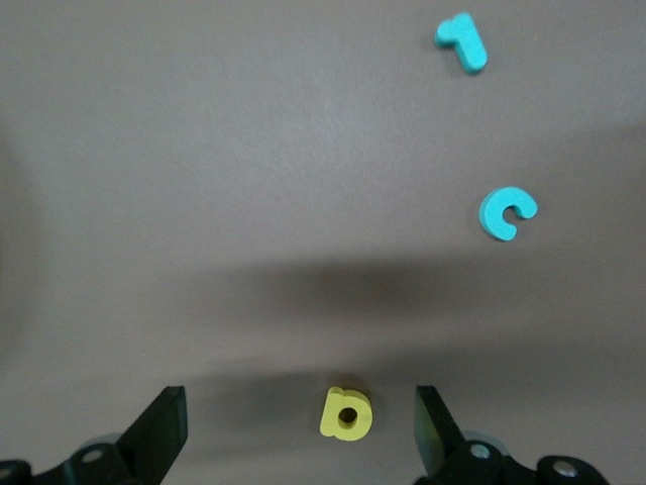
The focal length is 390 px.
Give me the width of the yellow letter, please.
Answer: 2.5 cm
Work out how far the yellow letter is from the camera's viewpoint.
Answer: 20.4 cm
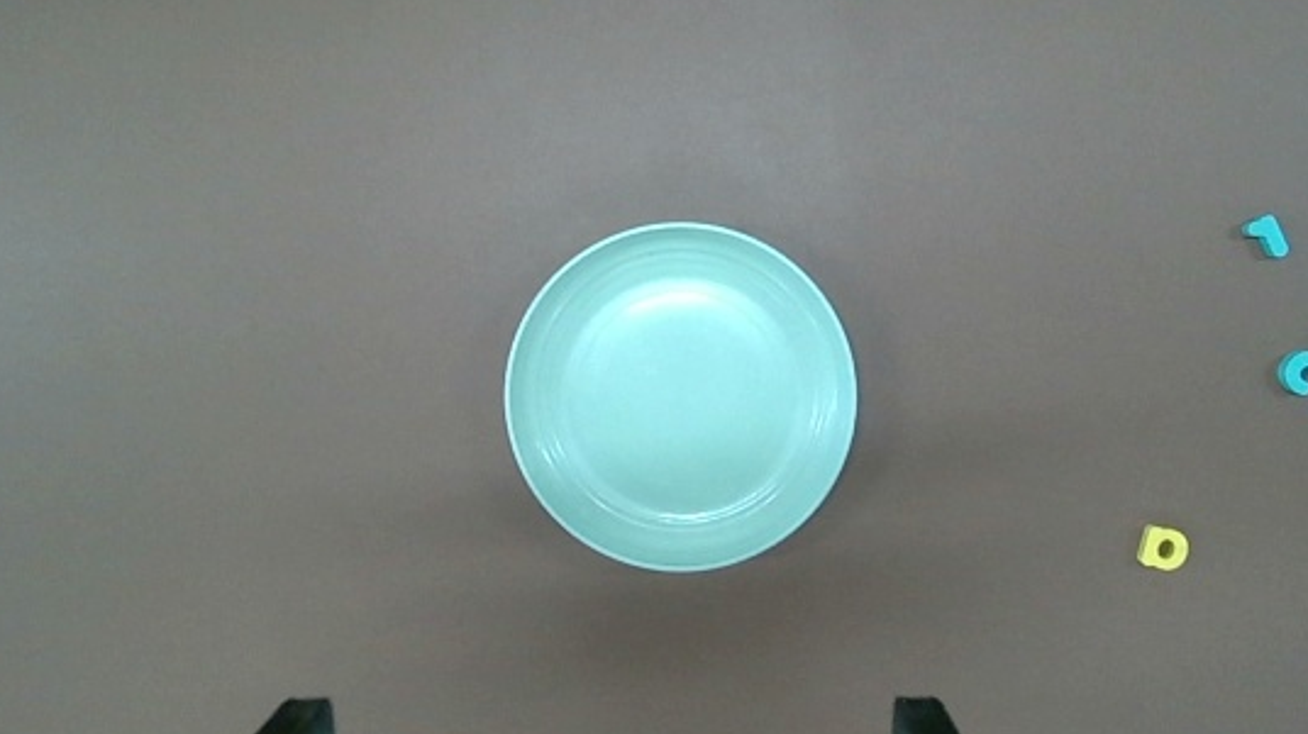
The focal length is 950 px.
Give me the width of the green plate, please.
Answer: 19.6 cm
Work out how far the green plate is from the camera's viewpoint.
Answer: 54.5 cm
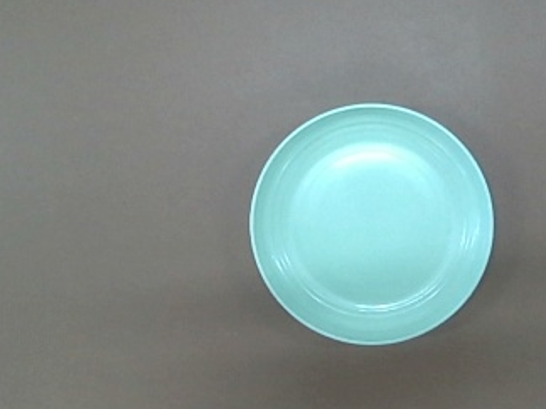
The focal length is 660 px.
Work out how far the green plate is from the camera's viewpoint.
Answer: 54.4 cm
